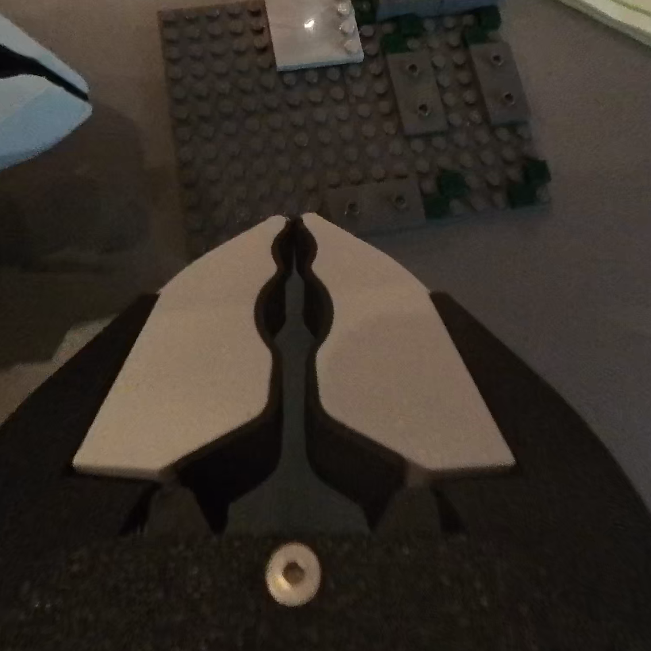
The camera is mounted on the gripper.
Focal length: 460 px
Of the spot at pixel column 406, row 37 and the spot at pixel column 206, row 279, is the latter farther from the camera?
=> No
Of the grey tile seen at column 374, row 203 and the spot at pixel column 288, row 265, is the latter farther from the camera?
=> No
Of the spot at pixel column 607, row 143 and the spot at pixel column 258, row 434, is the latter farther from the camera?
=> No
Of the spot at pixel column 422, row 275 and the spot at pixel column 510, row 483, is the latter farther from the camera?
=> No
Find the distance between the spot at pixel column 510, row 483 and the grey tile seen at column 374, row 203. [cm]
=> 10.5 centimetres
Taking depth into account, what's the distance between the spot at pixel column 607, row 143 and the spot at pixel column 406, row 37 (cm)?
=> 8.5 centimetres
